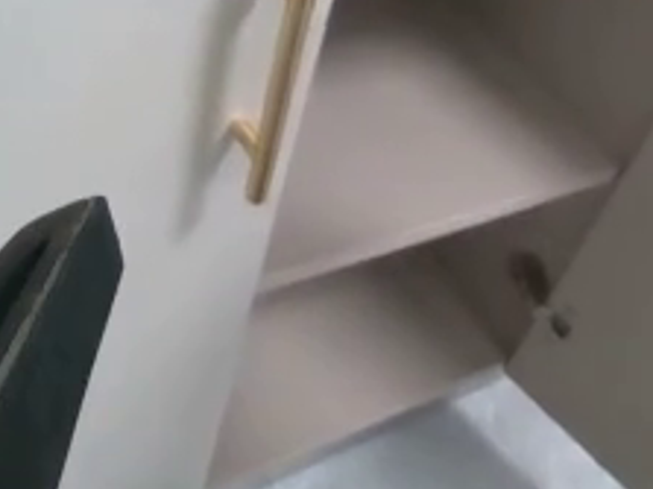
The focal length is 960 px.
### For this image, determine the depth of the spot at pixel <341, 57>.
Around 82.4 centimetres.

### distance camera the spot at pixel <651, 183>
Around 77.4 centimetres.

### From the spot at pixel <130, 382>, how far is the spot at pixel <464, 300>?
Around 50.4 centimetres.

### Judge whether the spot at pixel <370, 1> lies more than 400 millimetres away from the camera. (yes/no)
Yes.

